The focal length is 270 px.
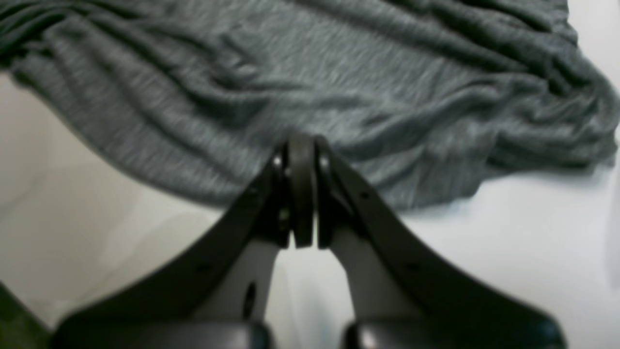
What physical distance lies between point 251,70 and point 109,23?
119 millimetres

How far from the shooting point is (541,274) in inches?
8.59

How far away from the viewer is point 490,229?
8.73 inches

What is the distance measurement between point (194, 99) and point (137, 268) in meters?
0.13

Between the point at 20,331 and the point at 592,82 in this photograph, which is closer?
the point at 20,331

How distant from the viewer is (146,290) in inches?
1.99

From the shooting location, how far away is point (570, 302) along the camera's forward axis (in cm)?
21.7

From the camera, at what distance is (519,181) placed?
23.2 centimetres

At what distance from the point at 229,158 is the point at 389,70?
0.522 ft

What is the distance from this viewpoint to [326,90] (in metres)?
0.22

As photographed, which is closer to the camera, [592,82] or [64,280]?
[64,280]

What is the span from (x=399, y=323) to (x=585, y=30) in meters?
0.41

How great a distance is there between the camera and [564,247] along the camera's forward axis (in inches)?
8.84

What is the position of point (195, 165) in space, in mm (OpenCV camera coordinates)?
(-88, -7, 203)

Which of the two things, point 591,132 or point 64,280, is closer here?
point 64,280

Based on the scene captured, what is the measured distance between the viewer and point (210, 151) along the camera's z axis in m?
0.20

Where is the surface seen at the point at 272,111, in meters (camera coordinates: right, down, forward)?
(-0.028, -0.047, 0.196)

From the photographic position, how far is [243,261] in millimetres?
64

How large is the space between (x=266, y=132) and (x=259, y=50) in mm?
82

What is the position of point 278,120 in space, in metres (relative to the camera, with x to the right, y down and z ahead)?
(-0.024, -0.040, 0.196)

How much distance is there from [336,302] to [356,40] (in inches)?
8.73
